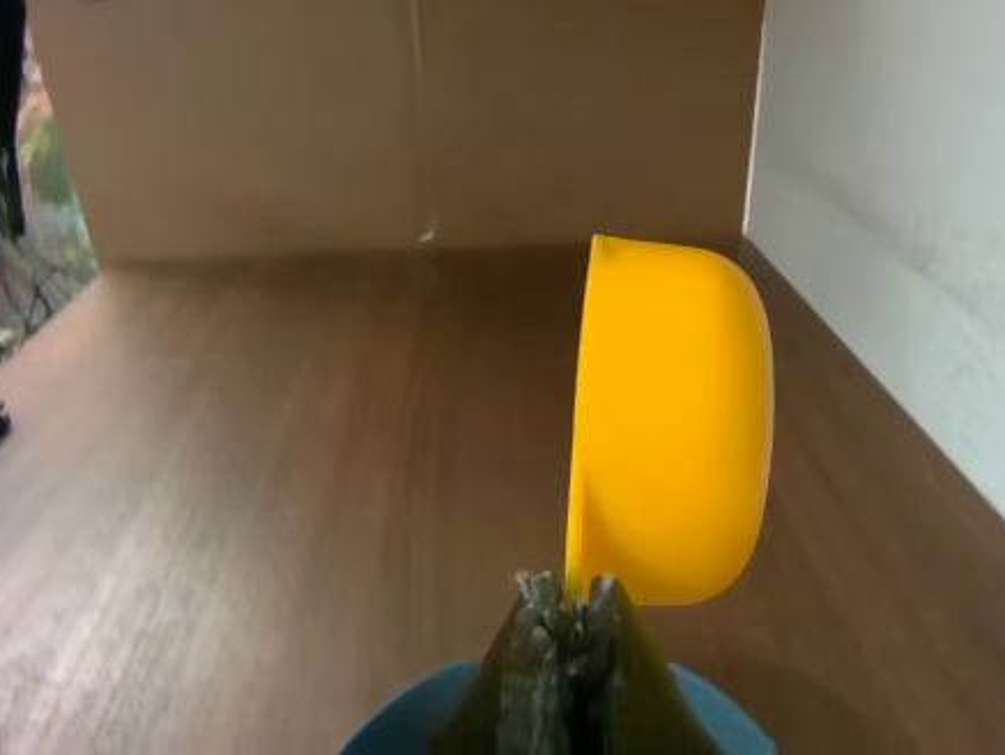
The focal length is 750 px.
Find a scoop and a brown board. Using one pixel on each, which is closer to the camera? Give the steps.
Scoop: at (665, 415), depth ~ 10.8 cm
Brown board: at (405, 88), depth ~ 86.8 cm
Comparison: 10.8 < 86.8
Answer: scoop
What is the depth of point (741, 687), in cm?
40.0
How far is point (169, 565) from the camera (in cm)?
47.4
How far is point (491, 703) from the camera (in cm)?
6.2
